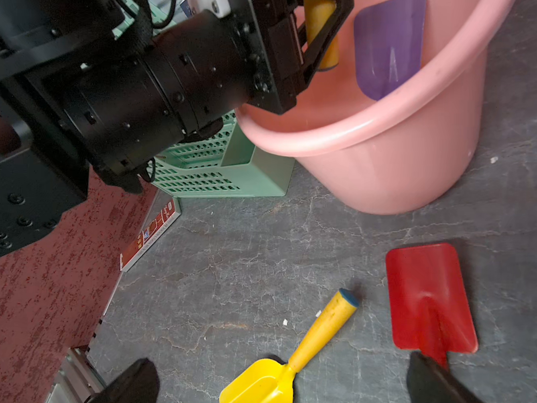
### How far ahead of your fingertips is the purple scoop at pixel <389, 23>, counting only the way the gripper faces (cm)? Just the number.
25.2

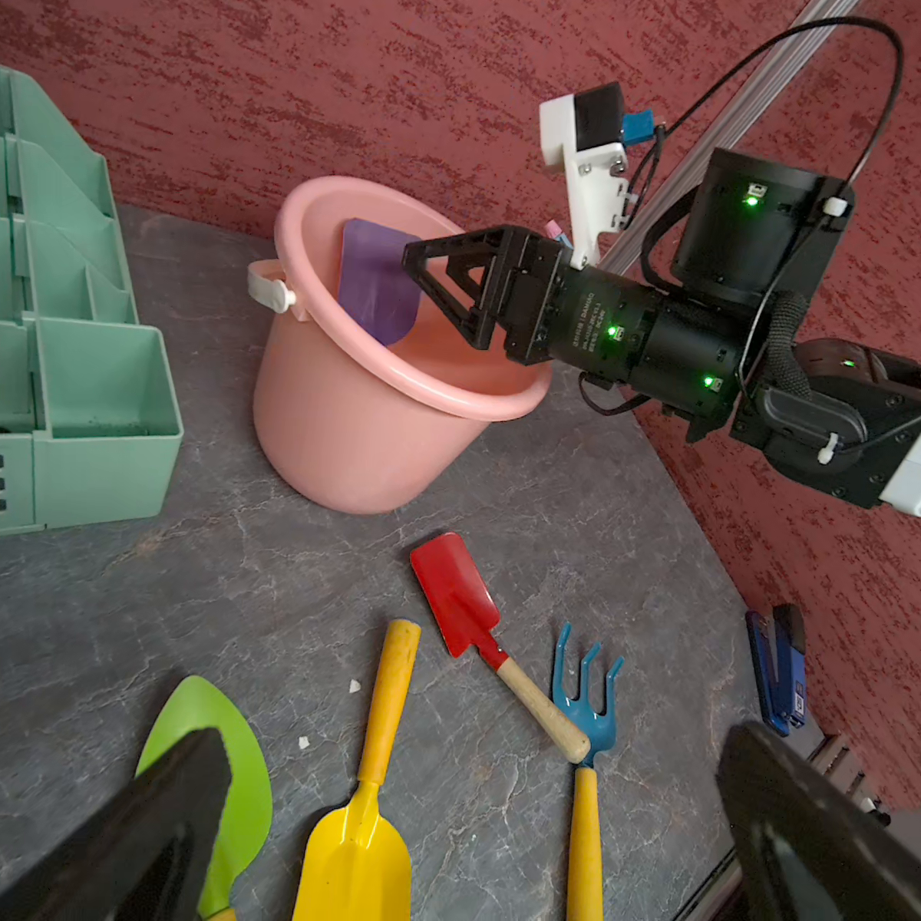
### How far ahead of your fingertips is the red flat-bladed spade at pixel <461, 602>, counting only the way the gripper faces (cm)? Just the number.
29.6

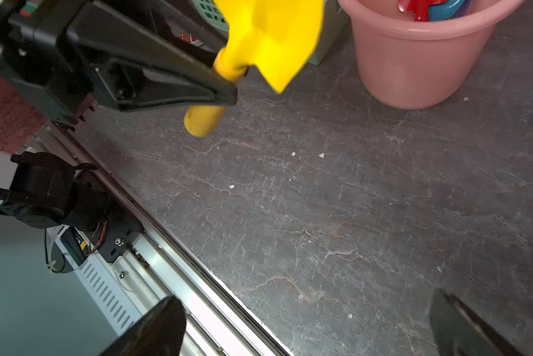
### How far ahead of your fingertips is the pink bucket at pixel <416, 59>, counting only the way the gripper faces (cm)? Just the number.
26.8

